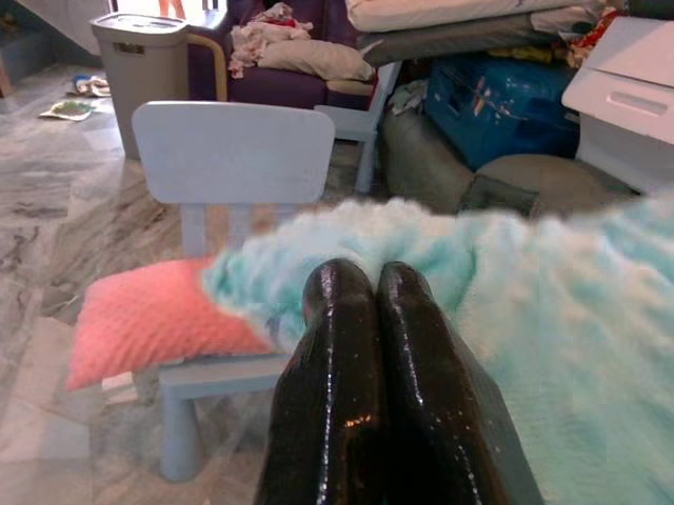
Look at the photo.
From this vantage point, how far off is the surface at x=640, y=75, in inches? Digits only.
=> 33.8
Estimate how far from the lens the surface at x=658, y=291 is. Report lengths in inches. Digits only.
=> 4.1
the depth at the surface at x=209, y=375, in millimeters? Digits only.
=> 758
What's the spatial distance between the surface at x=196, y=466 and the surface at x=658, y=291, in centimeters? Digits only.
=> 98.3
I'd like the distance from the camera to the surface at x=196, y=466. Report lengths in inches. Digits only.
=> 35.3
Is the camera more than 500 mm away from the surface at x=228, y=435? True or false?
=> True.
